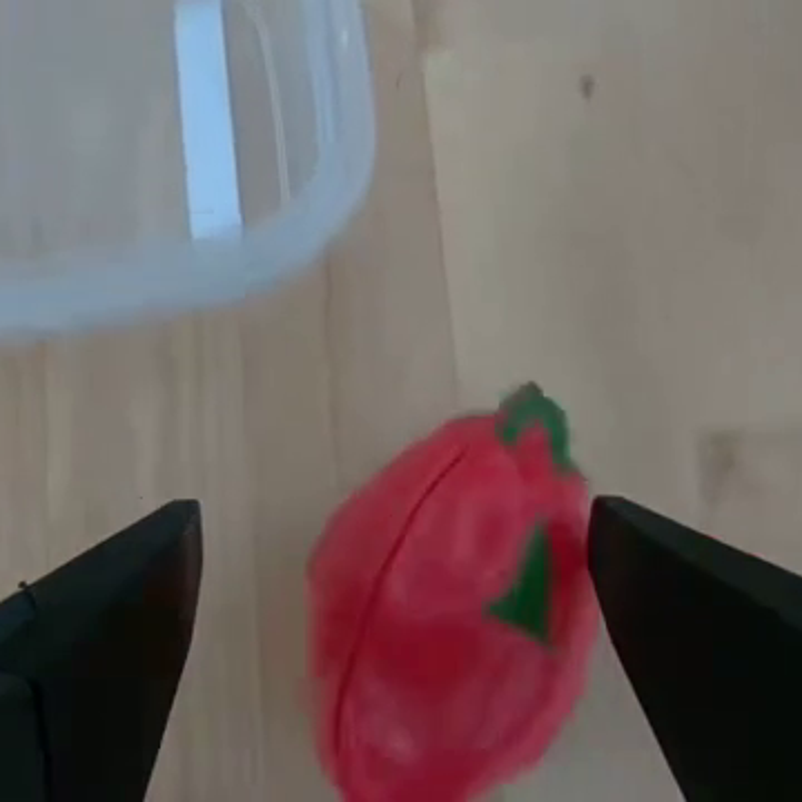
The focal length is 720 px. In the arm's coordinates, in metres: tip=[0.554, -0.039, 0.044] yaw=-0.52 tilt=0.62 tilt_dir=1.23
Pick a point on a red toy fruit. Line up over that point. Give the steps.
Red toy fruit: pixel (451, 600)
Where the gripper would land: (395, 533)
Error right in the image: about 0.010 m
Error up in the image: about -0.011 m
Image right, in the arm's axes = (cos(yaw), sin(yaw)) = (cos(-0.52), sin(-0.52)) = (0.868, -0.497)
Image up, in the arm's axes = (-sin(yaw), cos(yaw)) = (0.497, 0.868)
Move = error right * image right + error up * image up = 0.010 * (0.868, -0.497) + (-0.011) * (0.497, 0.868) = (0.003, -0.015) m
New position = tip + move = (0.554, -0.039) + (0.003, -0.015) = (0.557, -0.054) m
Distance to move = sqrt(0.003^2 + (-0.015)^2) = 0.015 m
Lined up before moving (within 0.02 m)? 0.015 < 0.02, so yes
